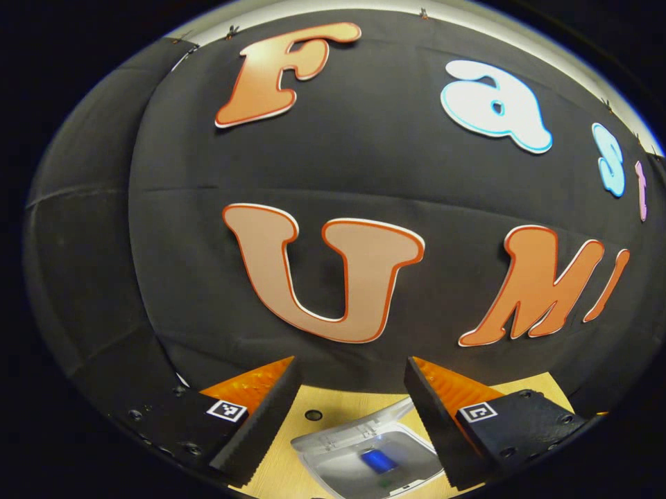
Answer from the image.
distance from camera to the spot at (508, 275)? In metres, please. 0.311 m.
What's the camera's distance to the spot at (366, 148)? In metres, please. 0.311 m.
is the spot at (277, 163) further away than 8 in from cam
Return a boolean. True
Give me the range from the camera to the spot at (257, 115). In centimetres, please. 31.9 cm.
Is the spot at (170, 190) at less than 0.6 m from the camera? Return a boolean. True
